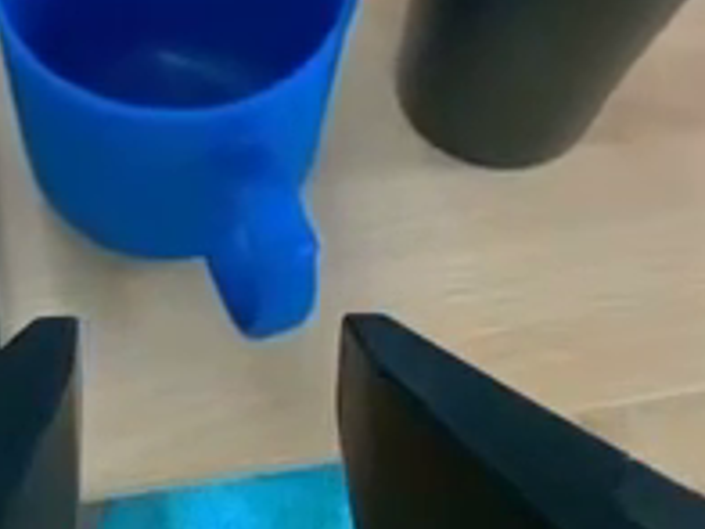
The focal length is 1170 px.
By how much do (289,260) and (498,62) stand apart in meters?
0.092

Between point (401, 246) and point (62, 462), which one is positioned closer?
point (62, 462)

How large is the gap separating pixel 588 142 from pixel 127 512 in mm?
200

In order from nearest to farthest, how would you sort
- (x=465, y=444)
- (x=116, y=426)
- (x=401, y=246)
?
(x=465, y=444) < (x=116, y=426) < (x=401, y=246)

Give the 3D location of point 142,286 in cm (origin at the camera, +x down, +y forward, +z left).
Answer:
(0.6, 32.6, 6.0)

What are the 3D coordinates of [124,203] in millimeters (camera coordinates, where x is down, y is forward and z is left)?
(-15, 288, 58)

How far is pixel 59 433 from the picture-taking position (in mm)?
83

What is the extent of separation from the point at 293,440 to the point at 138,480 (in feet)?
0.138

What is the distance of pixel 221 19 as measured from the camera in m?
0.325

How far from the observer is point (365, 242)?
1.127 ft

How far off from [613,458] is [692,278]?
28.2 cm

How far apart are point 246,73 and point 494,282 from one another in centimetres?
9.1

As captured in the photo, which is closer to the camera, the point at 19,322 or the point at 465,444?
the point at 465,444

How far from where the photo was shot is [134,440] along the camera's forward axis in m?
0.308

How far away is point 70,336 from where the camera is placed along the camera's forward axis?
96 mm

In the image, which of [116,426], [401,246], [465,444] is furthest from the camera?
[401,246]

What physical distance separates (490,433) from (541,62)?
232 mm

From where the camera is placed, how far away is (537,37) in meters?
0.295

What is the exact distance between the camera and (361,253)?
34.2 cm

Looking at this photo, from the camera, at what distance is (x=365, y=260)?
34.1 centimetres

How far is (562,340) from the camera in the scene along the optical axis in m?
0.340

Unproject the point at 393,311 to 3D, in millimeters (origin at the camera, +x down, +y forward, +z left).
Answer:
(13, 336, -10)
